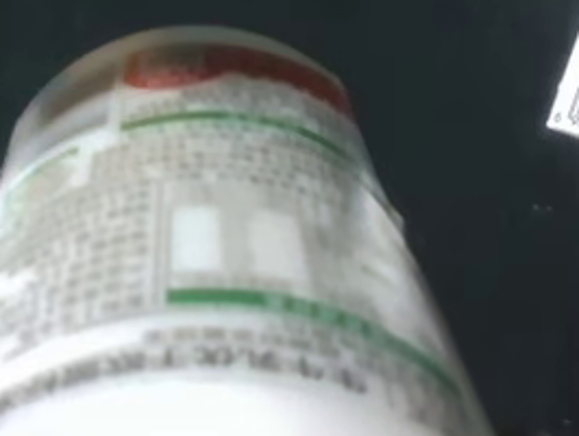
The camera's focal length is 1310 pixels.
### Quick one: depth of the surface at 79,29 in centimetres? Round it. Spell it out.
Fifty-two centimetres

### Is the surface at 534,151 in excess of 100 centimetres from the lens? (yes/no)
No

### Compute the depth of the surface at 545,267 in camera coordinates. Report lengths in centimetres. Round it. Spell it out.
Forty-one centimetres

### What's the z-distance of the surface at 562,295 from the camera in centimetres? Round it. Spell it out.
Forty-one centimetres

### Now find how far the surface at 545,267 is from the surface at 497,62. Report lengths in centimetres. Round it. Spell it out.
Seven centimetres

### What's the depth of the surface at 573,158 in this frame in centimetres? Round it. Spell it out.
Forty-one centimetres

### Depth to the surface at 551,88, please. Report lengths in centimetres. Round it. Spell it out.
Forty-two centimetres

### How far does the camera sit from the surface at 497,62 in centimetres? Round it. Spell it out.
Forty-three centimetres

